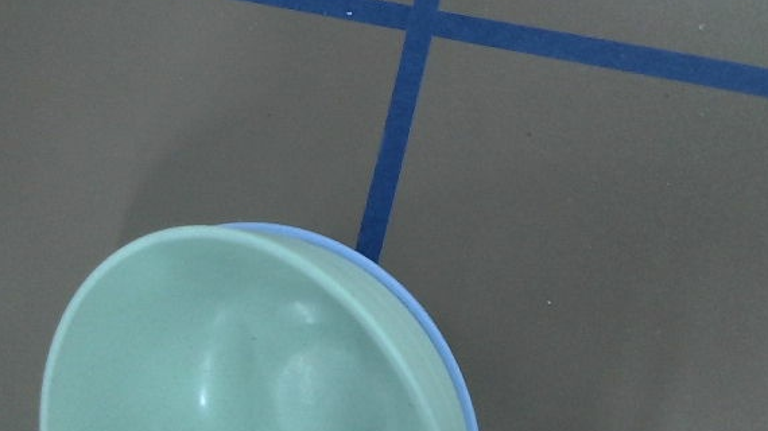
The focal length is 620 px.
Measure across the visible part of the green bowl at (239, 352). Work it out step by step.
Actual size ≈ 12.5 cm
Edge pixels: (49, 353), (450, 353)
Size in pixels = 450 − 49 = 401 px
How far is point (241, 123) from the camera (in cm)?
24.6
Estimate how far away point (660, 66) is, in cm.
22.0
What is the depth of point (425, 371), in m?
0.175
